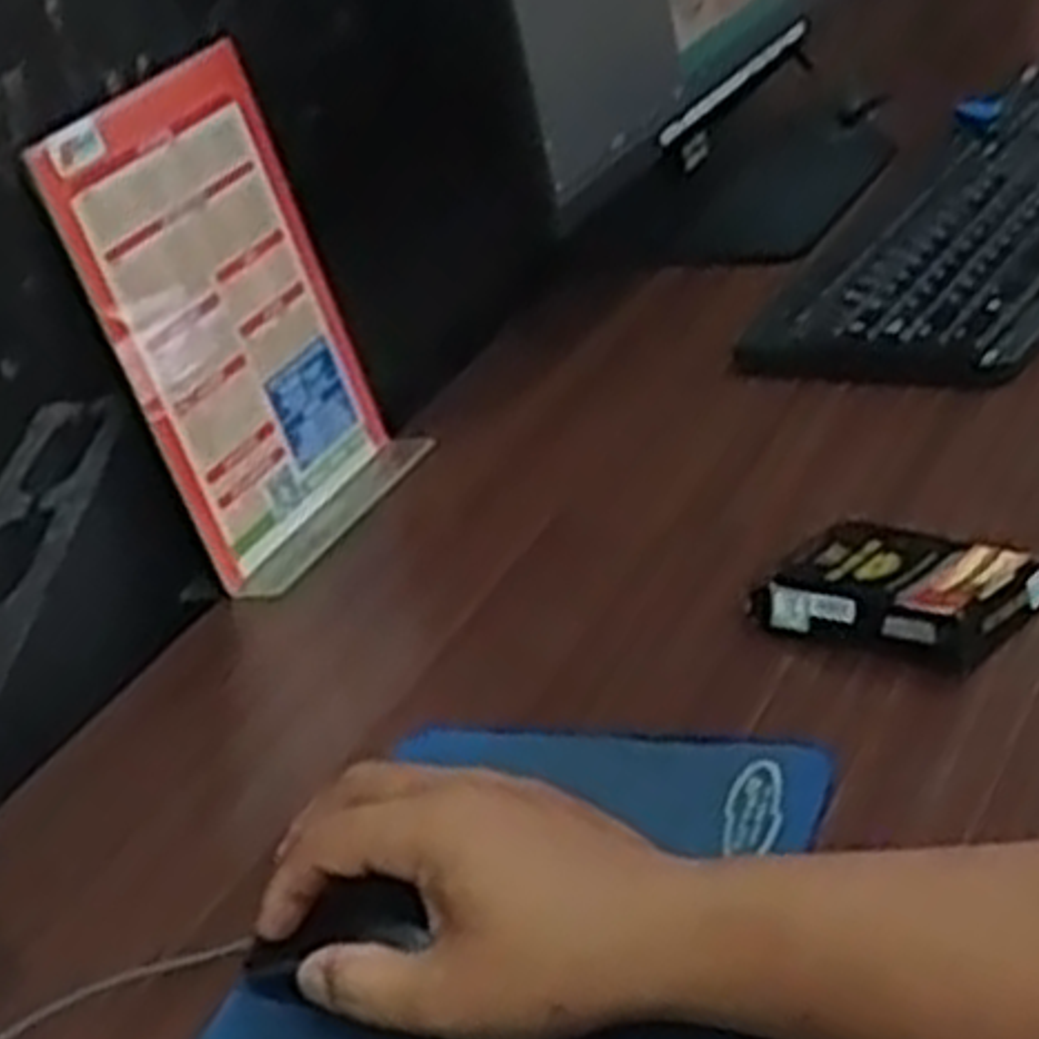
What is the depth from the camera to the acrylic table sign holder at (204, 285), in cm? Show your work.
Opposite edges: (112, 98), (335, 544)
Physical size across the line of sight: about 23.5 cm
Size in pixels = sqrt((335 - 112)^2 + (544 - 98)^2) = 499 px
Focal length: about 1770 px
Distance from the camera = focal length * physical size / size in pixels = 1770 * 23.5 / 499 = 83.4 cm
